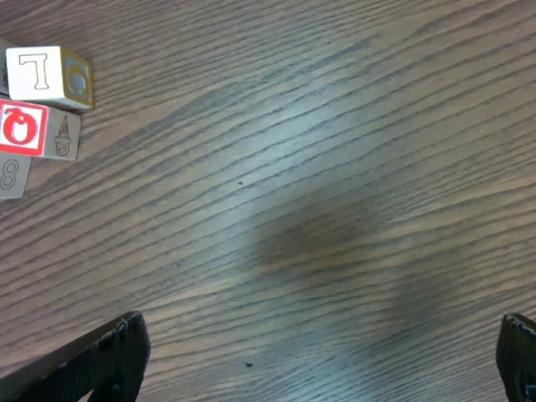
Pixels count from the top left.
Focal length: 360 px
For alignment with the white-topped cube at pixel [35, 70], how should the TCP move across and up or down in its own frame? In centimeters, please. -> Move the gripper 16.4 cm to the left and 5.3 cm up.
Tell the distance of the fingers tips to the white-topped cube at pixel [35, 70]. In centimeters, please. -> Estimated at 22.4 cm.
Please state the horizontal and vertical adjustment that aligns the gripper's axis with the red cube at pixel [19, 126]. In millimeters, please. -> The sideways and vertical offset from the gripper's axis to the red cube at pixel [19, 126] is 173 mm to the left and 24 mm up.
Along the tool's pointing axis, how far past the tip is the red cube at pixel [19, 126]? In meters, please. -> Roughly 0.131 m.
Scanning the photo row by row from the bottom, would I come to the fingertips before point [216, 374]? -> No.
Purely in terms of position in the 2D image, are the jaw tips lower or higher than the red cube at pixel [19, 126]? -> In the 2D image, the jaw tips appear lower than the red cube at pixel [19, 126].
